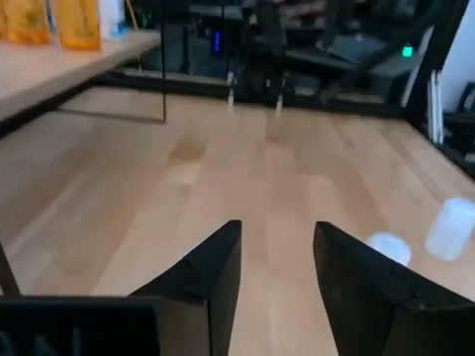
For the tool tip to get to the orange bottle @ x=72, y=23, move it 18.8 centimetres to the left, 9.6 centimetres up and 25.4 centimetres forward.
